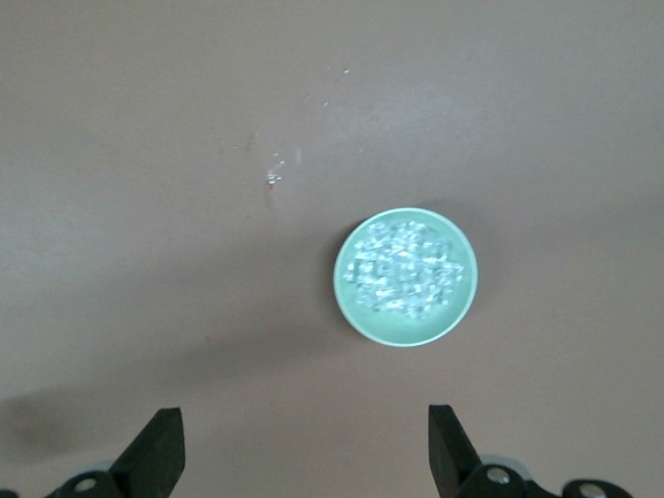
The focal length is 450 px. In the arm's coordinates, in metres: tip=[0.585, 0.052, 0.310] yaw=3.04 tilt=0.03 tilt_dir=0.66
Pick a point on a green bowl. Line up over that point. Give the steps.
Green bowl: at (390, 328)
Spot straight below the gripper: (328, 270)
Error right in the picture ≈ 0.063 m
Error up in the picture ≈ -0.056 m
Picture right, in the arm's axes = (cos(yaw), sin(yaw)) = (cos(3.04), sin(3.04)) = (-0.995, 0.101)
Picture up, in the arm's axes = (-sin(yaw), cos(yaw)) = (-0.101, -0.995)
Move = error right × picture right + error up × picture up = 0.063 × (-0.995, 0.101) + (-0.056) × (-0.101, -0.995) = (-0.057, 0.062) m
New position = tip + move = (0.585, 0.052) + (-0.057, 0.062) = (0.528, 0.114) m
Distance to move = √((-0.057)² + 0.062²) = 0.084 m
Lined up to begin with (within 0.02 m)? 0.084 ≥ 0.02, so no
